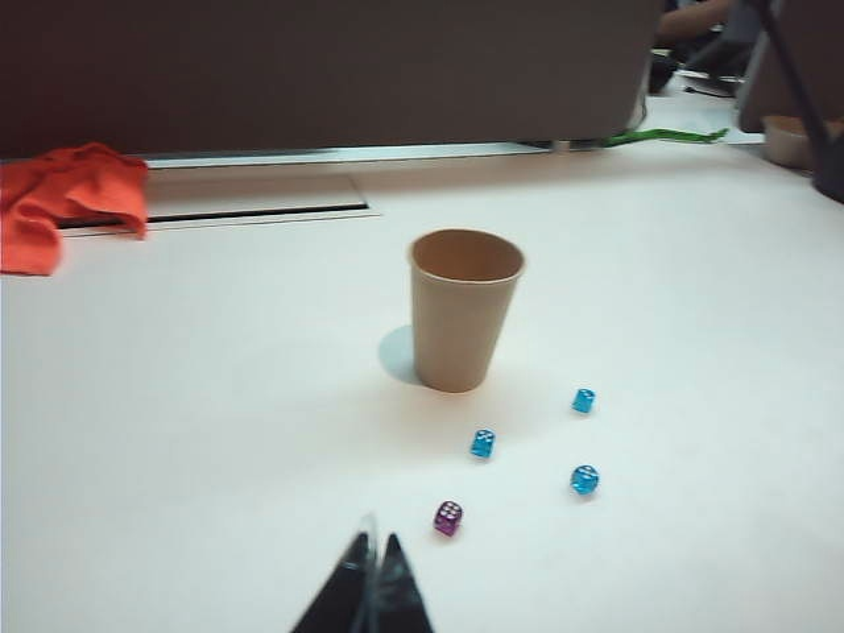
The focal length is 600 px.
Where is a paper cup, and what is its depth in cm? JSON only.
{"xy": [462, 310], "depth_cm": 36.2}
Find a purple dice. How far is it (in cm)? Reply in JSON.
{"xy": [449, 518], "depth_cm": 30.9}
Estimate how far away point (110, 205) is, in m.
0.541
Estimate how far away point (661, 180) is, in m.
0.793
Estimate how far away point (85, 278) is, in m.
0.480
